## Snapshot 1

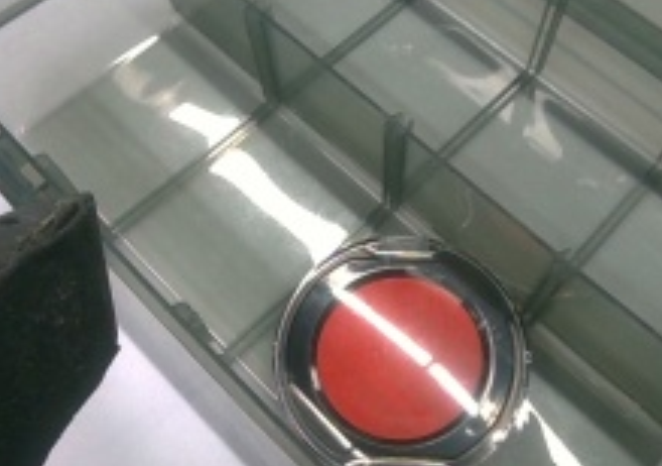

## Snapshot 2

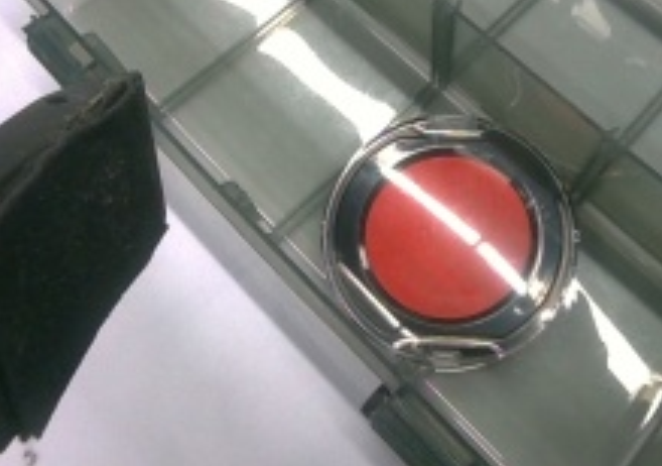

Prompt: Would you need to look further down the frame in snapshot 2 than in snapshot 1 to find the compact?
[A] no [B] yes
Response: A

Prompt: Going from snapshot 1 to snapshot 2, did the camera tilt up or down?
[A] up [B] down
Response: B

